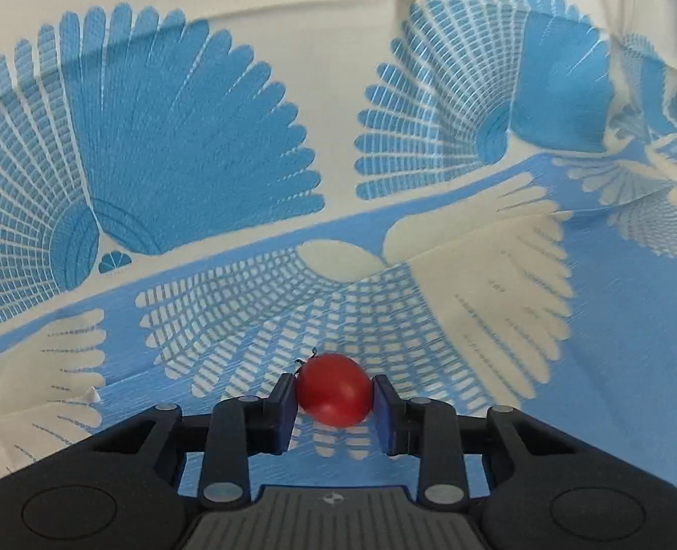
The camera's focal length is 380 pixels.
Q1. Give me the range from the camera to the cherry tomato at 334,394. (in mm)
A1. 137 mm

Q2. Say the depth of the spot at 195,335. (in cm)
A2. 18.0 cm

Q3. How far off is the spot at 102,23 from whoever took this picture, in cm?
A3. 12.5 cm

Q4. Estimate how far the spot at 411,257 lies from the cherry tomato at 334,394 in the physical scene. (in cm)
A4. 9.1 cm

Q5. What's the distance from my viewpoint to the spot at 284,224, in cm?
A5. 22.1 cm

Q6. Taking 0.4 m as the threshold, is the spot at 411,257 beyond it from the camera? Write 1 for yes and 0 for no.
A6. 0

